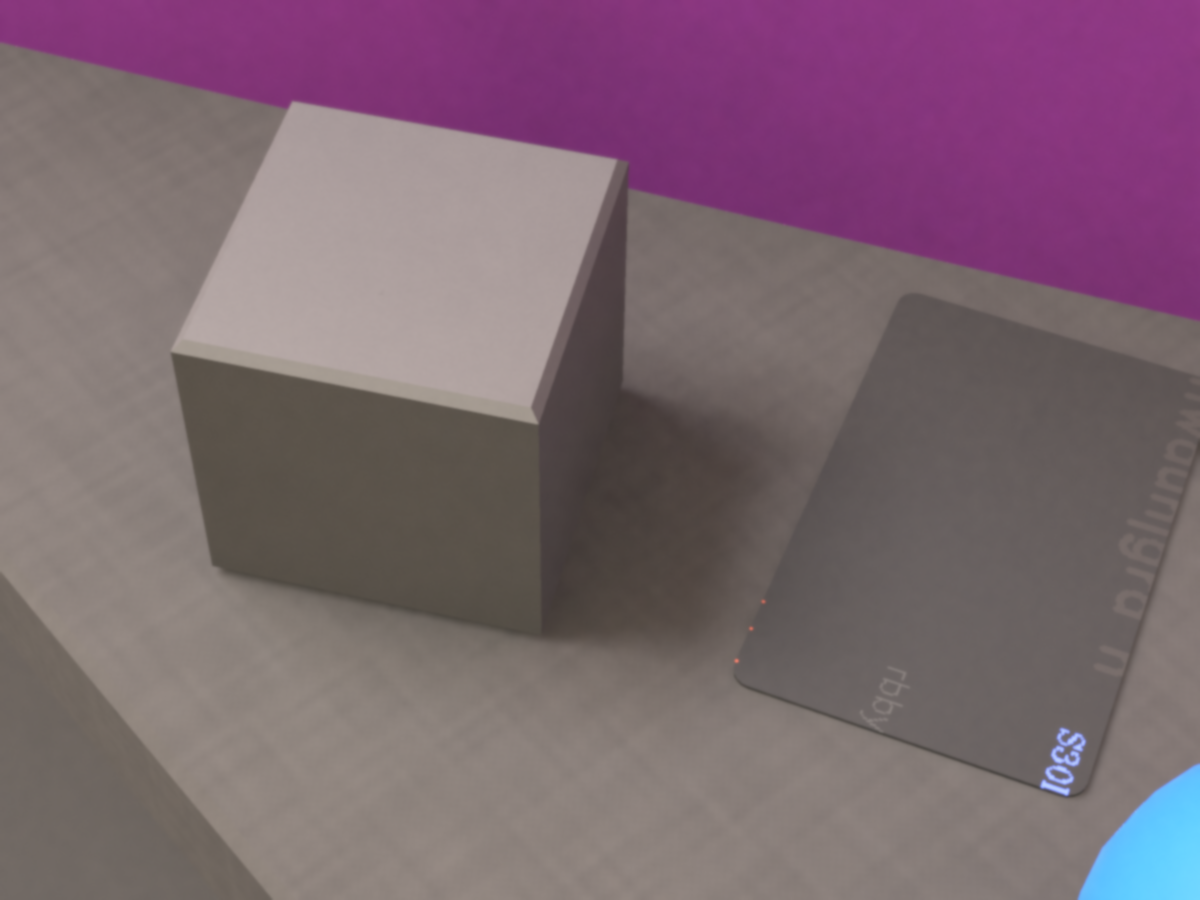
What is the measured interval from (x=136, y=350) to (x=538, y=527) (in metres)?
0.093

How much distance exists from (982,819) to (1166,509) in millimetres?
65

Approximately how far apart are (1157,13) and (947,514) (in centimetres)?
8.2

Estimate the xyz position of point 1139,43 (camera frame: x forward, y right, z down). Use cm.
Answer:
(35.8, 8.2, -6.2)

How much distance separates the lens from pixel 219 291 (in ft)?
1.075

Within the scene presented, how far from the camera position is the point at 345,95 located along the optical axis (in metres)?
0.420

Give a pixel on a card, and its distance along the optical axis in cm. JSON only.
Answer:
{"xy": [980, 544], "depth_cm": 36.6}

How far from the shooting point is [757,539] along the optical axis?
36.7cm

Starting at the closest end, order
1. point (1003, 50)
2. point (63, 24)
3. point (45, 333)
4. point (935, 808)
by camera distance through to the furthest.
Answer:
point (935, 808) → point (1003, 50) → point (45, 333) → point (63, 24)

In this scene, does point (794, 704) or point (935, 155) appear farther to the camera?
point (935, 155)

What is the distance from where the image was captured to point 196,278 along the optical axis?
401 mm

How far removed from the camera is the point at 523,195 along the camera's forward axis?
340 millimetres

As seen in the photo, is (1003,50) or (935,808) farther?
(1003,50)

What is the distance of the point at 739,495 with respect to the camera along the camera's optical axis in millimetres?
372

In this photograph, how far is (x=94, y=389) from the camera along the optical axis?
1.262ft

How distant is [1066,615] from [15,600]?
162mm

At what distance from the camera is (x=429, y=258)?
0.332 meters

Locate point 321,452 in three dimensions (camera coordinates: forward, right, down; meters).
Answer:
(0.332, -0.039, 0.000)
